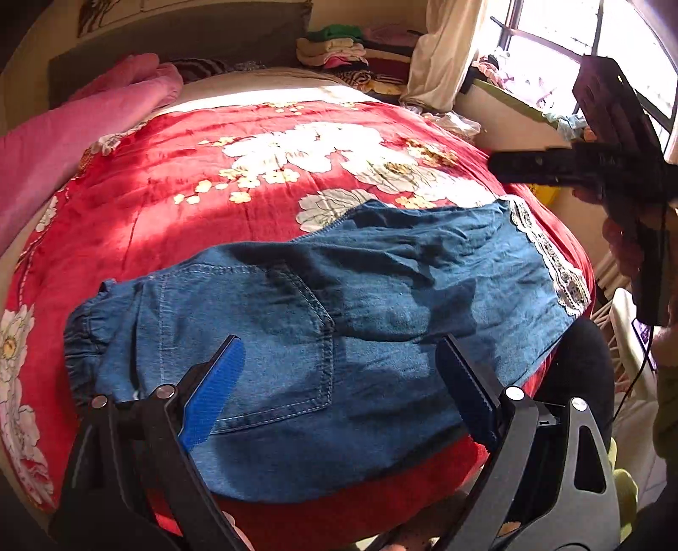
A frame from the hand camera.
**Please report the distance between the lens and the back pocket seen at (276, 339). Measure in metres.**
0.149 metres.

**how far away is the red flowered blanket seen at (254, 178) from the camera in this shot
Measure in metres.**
0.287 metres.

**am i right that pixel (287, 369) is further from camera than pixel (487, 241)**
No.

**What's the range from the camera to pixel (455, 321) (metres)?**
0.185 metres.

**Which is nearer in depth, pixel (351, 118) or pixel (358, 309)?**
Pixel (358, 309).

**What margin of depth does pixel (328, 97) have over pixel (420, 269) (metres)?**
0.536 metres.

